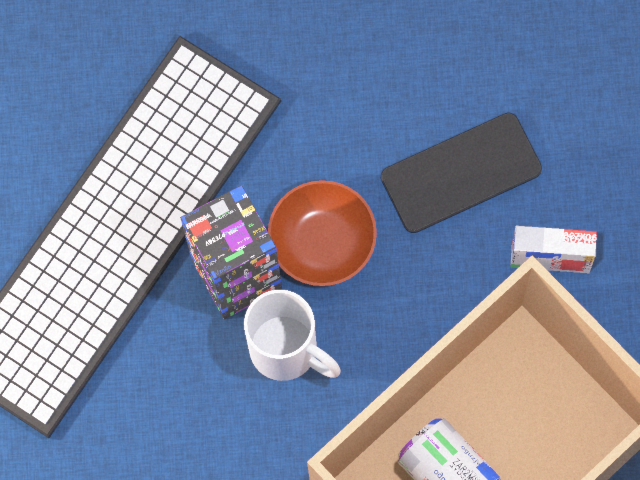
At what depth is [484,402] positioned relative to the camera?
8.681 ft

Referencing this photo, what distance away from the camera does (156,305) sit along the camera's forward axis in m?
2.681

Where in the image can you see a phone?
(461, 172)

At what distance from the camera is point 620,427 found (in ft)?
8.651

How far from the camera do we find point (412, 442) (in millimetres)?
2575

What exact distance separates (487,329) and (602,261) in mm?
157

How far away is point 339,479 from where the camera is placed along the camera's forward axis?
2629 millimetres

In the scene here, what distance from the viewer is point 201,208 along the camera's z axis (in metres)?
2.518

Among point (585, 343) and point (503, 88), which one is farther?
point (503, 88)

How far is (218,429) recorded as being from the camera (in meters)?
2.647

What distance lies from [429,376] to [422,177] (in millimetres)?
242

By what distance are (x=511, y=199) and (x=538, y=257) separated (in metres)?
0.095

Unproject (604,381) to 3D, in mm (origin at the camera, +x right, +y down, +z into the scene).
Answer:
(290, 144, 2617)

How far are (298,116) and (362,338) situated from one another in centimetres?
25.1

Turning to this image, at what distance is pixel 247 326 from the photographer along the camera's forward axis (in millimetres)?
2561

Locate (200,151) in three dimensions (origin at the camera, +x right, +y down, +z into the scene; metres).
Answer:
(-0.126, -0.093, 2.703)
